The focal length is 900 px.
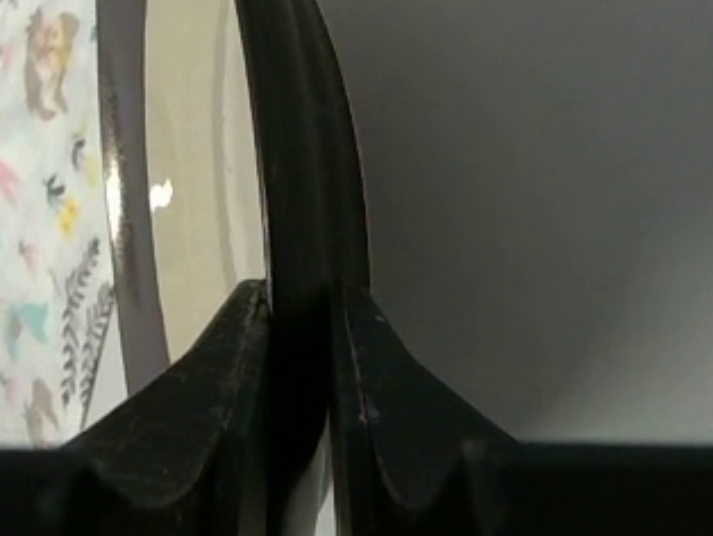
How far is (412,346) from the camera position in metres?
0.271

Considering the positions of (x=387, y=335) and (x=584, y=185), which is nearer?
(x=387, y=335)

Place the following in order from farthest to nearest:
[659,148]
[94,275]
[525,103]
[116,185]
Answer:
[94,275] → [116,185] → [525,103] → [659,148]

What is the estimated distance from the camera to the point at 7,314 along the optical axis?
54.0 centimetres

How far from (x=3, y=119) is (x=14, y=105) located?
23 millimetres

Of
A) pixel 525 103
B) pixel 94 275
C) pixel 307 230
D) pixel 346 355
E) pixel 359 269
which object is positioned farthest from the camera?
pixel 94 275

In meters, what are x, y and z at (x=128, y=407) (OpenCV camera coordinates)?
(-0.023, 0.014, 0.091)

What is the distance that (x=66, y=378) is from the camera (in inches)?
19.02

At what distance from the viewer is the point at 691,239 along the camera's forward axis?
19.7 cm

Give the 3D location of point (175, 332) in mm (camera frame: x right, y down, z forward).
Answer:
(-60, 21, 296)

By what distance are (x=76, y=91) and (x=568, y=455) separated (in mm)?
422

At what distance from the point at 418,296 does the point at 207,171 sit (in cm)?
7.5

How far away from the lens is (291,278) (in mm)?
127

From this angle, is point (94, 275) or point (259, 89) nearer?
point (259, 89)

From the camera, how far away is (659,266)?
0.670 ft

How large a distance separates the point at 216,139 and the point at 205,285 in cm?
4.8

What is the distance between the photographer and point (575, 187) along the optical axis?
0.217m

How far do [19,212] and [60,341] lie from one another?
0.082 meters

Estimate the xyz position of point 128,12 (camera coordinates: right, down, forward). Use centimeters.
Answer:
(-7.3, -8.1, 27.5)

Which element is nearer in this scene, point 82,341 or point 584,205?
point 584,205

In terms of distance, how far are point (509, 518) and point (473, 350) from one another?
21.7 cm

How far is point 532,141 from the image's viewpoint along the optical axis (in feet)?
0.734

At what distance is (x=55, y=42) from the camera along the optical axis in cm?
43.2
